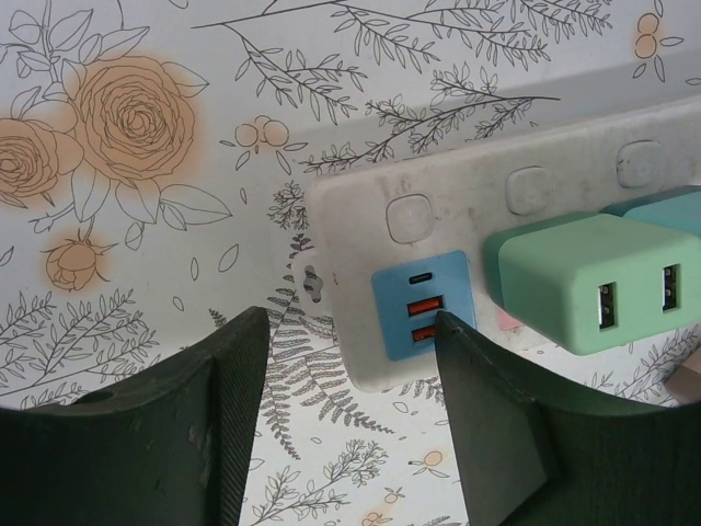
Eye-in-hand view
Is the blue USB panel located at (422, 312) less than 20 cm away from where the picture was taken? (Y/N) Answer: Y.
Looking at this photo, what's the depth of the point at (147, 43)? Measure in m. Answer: 0.144 m.
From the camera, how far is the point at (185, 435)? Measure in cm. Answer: 7.7 cm.
